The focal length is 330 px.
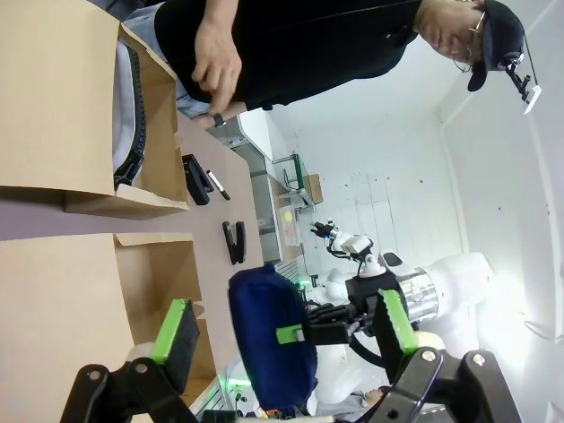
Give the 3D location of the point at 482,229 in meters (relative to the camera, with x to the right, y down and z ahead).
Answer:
(1.862, 0.165, 2.618)

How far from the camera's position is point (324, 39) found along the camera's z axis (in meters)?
0.62

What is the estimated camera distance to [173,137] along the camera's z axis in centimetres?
50.4

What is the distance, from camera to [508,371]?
2121 mm

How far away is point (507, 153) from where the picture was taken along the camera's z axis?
206.3 cm

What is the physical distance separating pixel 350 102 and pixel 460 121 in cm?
111.3

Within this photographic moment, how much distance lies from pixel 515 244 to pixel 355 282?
2.40 m

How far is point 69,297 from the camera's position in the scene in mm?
237

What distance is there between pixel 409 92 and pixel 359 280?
2904 millimetres

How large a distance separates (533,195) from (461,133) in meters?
1.17

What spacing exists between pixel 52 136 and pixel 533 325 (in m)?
2.79

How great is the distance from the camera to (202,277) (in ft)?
2.20

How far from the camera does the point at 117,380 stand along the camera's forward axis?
0.09m

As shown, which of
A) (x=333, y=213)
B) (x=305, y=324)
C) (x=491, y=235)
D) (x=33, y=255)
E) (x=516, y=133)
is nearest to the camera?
(x=33, y=255)

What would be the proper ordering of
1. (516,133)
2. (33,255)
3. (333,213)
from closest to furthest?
(33,255) < (516,133) < (333,213)

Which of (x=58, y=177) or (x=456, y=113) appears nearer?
(x=58, y=177)

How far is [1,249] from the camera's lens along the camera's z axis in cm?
18.3

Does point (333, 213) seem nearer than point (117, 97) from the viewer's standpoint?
No

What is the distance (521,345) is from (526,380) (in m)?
0.31

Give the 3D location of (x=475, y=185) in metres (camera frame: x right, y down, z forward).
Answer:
(1.805, -0.243, 2.659)

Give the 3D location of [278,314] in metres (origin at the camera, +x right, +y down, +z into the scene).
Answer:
(-0.005, 0.140, 0.429)

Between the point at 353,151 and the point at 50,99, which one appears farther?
the point at 353,151

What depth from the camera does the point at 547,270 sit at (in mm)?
1681
